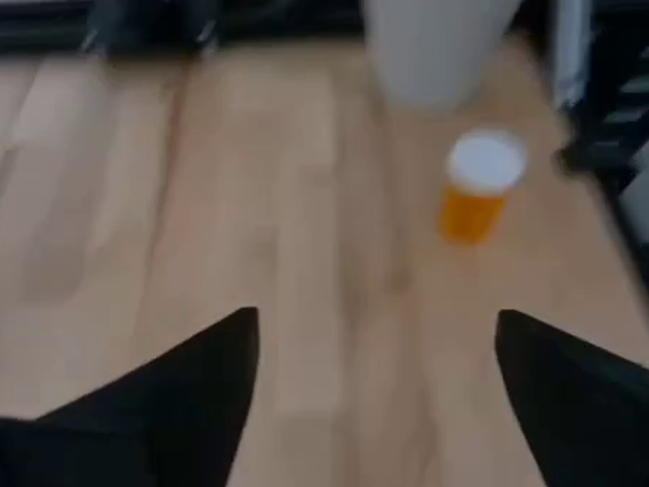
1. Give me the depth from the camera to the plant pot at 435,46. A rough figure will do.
Around 0.34 m
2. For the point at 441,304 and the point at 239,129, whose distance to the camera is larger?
The point at 239,129
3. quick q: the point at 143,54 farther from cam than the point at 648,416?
Yes
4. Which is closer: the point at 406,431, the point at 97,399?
The point at 97,399
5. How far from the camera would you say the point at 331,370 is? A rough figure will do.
Around 0.29 m
